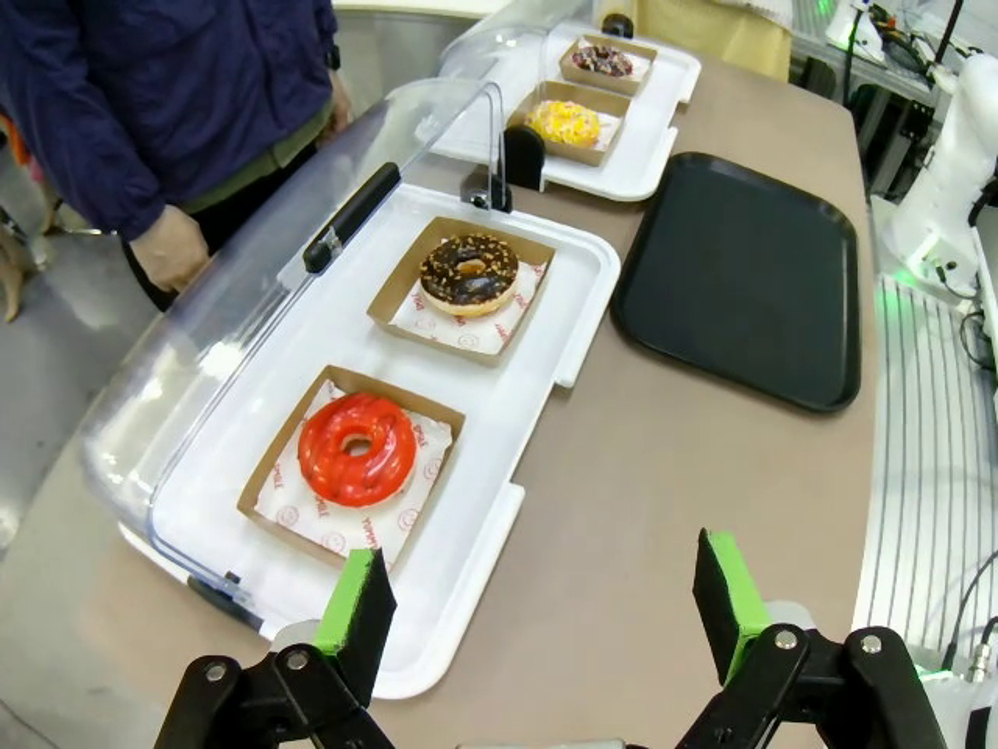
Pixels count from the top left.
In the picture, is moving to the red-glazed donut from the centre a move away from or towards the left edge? towards
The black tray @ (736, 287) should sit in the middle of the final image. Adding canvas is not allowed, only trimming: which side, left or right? left
